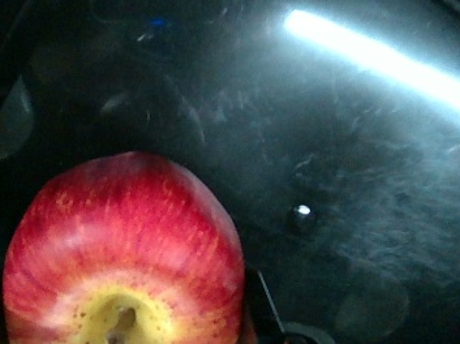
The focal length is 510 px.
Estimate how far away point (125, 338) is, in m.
0.132
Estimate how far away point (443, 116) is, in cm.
21.5
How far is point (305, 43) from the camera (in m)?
0.209
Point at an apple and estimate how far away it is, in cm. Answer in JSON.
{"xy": [123, 269], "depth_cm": 12.7}
